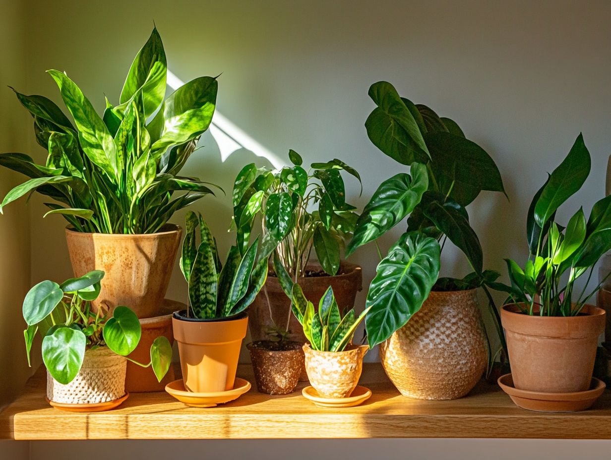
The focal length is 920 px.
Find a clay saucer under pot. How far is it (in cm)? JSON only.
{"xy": [552, 398], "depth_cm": 133.6}
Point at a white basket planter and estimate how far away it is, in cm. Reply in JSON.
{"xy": [92, 380], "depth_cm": 133.1}
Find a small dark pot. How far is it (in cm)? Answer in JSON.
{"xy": [276, 365], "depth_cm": 141.2}
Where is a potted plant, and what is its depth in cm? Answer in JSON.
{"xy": [410, 267], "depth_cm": 132.4}
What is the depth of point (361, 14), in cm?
161.9
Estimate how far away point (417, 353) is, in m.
1.385
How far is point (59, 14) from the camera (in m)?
1.595
